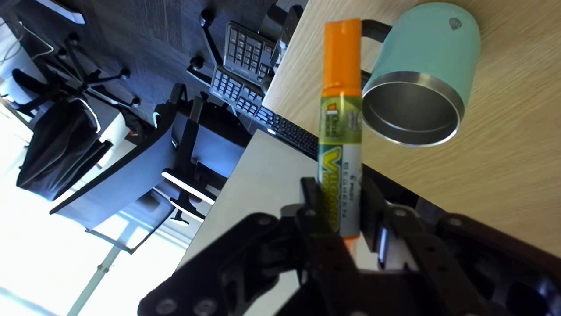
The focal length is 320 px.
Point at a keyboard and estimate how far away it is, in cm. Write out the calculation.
Location: (248, 48)
Opposite edges: (226, 43), (271, 67)
Apparent size = sqrt((271 - 226)^2 + (67 - 43)^2) = 51 px
True size: about 11.2 cm
Depth = focal length * true size / apparent size = 320 * 11.2 / 51 = 70.3 cm
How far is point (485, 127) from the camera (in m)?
0.421
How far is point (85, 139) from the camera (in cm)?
232.3
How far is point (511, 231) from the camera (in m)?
0.599
